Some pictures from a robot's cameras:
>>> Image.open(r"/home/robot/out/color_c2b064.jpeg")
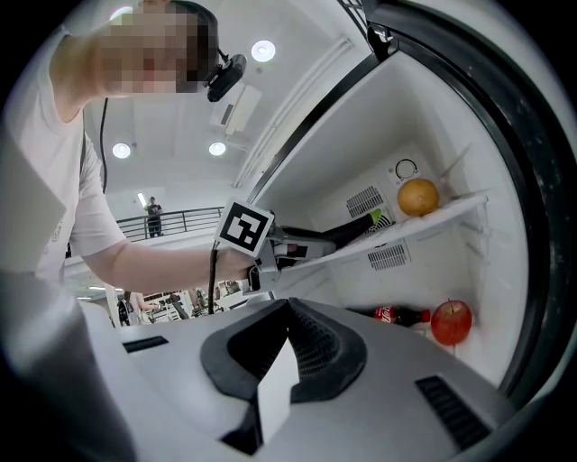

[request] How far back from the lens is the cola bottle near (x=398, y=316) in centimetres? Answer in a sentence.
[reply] I'd estimate 22.8 cm.
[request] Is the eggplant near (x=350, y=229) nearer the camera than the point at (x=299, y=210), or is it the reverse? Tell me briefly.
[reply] The eggplant near (x=350, y=229), I think.
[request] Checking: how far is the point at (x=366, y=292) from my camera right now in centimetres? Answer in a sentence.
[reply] That's 32.6 cm.
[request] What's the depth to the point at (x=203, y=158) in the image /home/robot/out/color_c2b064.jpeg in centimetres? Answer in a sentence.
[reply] Its depth is about 401.3 cm.
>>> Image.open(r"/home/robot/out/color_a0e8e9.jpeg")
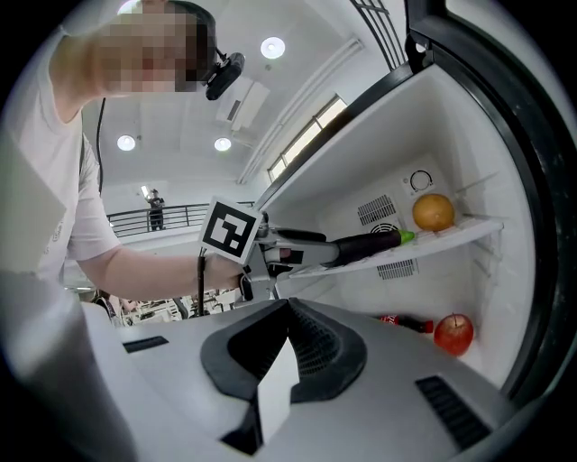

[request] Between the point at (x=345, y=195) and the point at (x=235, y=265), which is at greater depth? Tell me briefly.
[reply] The point at (x=345, y=195), by depth.
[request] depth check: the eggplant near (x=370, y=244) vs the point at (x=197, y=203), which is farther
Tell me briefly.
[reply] the point at (x=197, y=203)
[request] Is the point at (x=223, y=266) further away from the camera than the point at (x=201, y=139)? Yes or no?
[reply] no
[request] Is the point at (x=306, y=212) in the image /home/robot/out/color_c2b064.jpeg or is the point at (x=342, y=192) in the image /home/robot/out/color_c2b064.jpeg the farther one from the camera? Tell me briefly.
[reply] The point at (x=306, y=212) in the image /home/robot/out/color_c2b064.jpeg, I'd say.
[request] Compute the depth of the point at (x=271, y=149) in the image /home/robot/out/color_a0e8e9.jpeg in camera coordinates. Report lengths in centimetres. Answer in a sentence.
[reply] That's 419.9 cm.
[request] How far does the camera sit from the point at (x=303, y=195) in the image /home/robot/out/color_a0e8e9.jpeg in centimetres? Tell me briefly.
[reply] Approximately 26.2 cm.
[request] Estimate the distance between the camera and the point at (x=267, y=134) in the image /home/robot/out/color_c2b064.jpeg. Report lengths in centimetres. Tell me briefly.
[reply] Maybe 362.3 cm.
